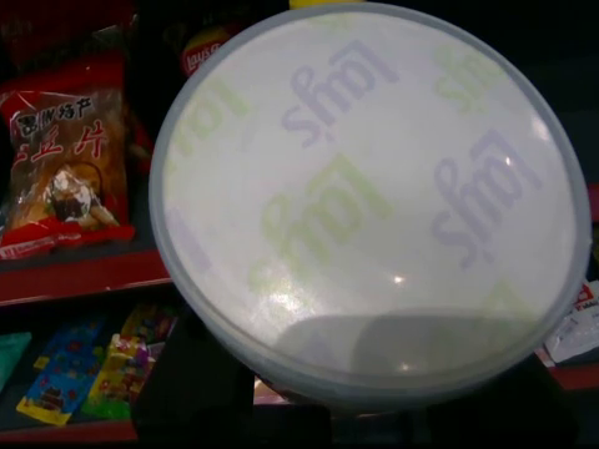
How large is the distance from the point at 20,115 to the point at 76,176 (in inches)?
5.81

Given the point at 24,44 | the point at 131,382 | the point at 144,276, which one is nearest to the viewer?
the point at 144,276

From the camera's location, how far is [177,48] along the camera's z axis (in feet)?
1.867

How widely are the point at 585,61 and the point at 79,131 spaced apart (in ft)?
2.372

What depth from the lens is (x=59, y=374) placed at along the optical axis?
835 millimetres

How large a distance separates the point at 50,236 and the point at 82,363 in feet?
1.581

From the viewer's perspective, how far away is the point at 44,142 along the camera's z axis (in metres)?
0.513

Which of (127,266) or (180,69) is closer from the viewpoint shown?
(127,266)

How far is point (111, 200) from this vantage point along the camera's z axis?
1.609 feet

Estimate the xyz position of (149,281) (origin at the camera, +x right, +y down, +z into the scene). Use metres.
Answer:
(-0.172, 0.066, 0.463)

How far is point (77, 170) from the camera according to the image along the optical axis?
0.489m

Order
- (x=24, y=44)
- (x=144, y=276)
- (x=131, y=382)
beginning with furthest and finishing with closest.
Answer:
(x=131, y=382) > (x=24, y=44) > (x=144, y=276)

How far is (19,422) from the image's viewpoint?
2.771 feet

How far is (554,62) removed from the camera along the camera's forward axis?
61.9 centimetres

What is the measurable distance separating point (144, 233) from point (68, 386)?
1.782 ft

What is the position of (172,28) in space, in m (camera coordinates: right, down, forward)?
(-0.177, -0.276, 0.573)

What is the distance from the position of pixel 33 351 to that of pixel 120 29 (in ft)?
2.567

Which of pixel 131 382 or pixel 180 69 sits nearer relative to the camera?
pixel 180 69

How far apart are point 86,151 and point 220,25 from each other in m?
0.242

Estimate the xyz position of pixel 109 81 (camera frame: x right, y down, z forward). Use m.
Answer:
(-0.256, -0.193, 0.549)

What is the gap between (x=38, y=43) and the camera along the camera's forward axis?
0.586 m

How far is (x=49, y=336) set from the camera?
36.73 inches
